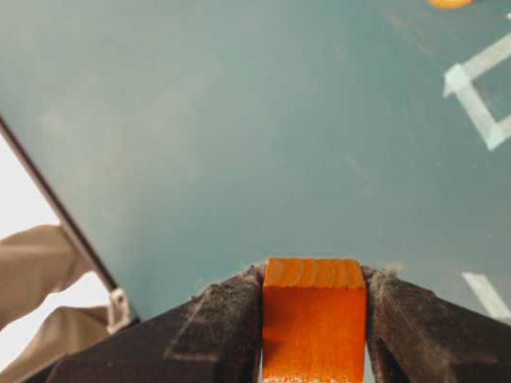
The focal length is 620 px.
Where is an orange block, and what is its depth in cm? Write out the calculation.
Pixel: (313, 297)
Endpoints: (312, 382), (315, 259)
Span in the image = sqrt((315 - 312)^2 + (382 - 259)^2) = 123 px
Actual span: about 2.8 cm
Depth = focal length * actual span / span in the image = 620 * 2.8 / 123 = 14.1 cm
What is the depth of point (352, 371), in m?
0.136
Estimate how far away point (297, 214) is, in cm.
46.6
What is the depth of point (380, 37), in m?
0.423
